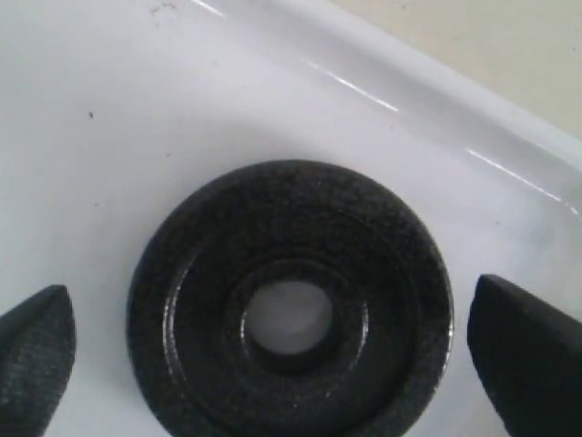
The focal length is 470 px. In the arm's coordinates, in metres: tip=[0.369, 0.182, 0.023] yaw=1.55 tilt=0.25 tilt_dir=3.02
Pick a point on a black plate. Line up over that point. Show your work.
Black plate: pixel (291, 306)
Where the gripper would land: (275, 287)
Error right in the picture ≈ 0.005 m
Error up in the picture ≈ -0.006 m
Picture right, in the arm's axes = (cos(yaw), sin(yaw)) = (cos(1.55), sin(1.55)) = (0.021, 1.000)
Picture up, in the arm's axes = (-sin(yaw), cos(yaw)) = (-1.000, 0.021)
Move = error right · picture right + error up · picture up = 0.005 · (0.021, 1.000) + (-0.006) · (-1.000, 0.021) = (0.006, 0.005) m
Goal = tip + move = (0.369, 0.182) + (0.006, 0.005) = (0.375, 0.187) m
Length of the move = √(0.006² + 0.005²) = 0.008 m
Lined up before moving (within 0.02 m)? 0.008 < 0.02, so yes
